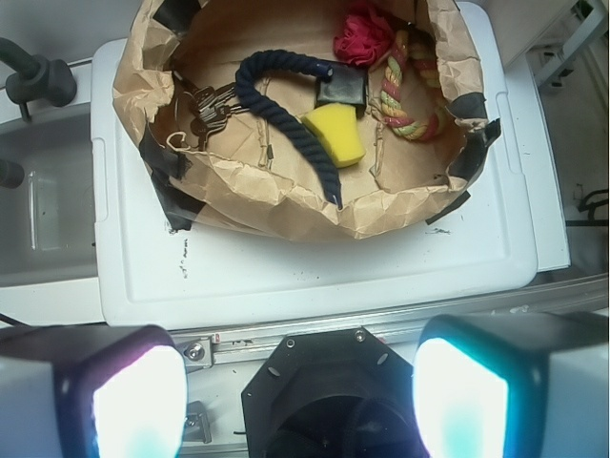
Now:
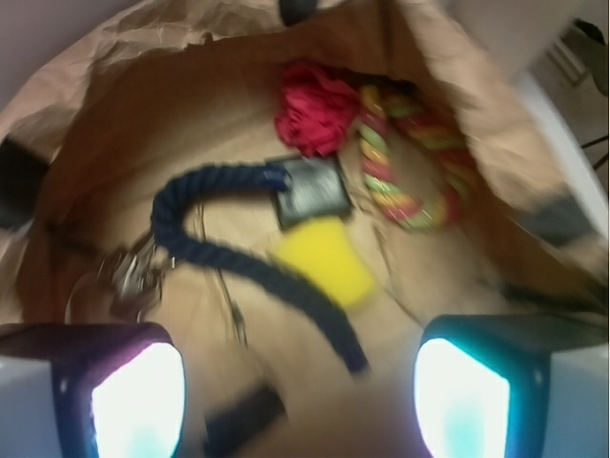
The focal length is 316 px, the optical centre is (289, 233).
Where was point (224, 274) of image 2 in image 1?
[269, 125]
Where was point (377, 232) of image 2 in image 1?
[377, 131]
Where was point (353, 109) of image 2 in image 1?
[387, 43]
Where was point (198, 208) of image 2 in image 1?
[266, 80]
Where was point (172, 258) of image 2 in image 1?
[240, 106]
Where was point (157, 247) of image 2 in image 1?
[232, 97]
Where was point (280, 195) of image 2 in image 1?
[322, 83]
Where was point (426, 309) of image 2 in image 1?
[392, 189]
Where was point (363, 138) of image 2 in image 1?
[388, 66]
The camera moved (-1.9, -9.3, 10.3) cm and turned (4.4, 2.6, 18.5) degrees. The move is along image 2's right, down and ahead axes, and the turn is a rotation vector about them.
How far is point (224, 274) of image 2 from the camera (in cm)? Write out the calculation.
Match in image 1: (269, 125)
Lens distortion: small
Without the rotation = (269, 125) rotated by (-4.4, -2.6, -18.5) degrees = (226, 164)
Shift in y = 164 - 274 = -110 px
Pixels from centre = 164 - 233 = -69 px
Depth = (focal length · move down - pixels from centre · move ahead) / shift = (316 · (-9.3) - (-69) · 10.3) / (-110) = (-2938.8 - (-710.7)) / (-110) = -2228.1 / (-110) = 20.3 cm
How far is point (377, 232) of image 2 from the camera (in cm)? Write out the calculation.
Match in image 1: (377, 131)
Lens distortion: small
Without the rotation = (377, 131) rotated by (-4.4, -2.6, -18.5) degrees = (328, 138)
Shift in y = 138 - 232 = -94 px
Pixels from centre = 138 - 233 = -95 px
Depth = (focal length · move down - pixels from centre · move ahead) / shift = (316 · (-9.3) - (-95) · 10.3) / (-94) = (-2938.8 - (-978.5)) / (-94) = -1960.3 / (-94) = 20.9 cm
